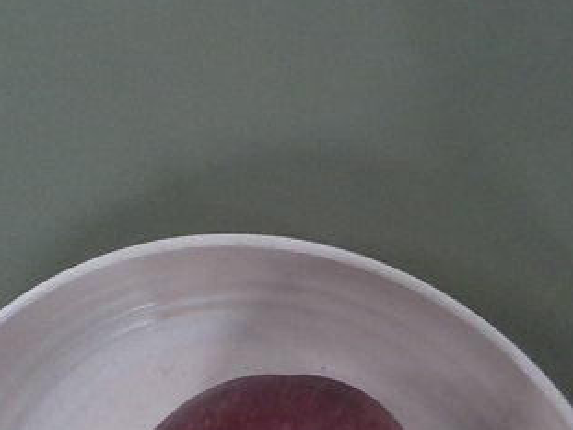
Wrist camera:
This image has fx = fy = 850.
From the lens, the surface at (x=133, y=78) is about 23.6 centimeters away.
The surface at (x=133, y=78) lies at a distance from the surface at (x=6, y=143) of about 4.1 centimeters.
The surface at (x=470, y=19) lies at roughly 22.6 centimeters from the camera.
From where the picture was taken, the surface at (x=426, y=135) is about 22.8 centimeters away.
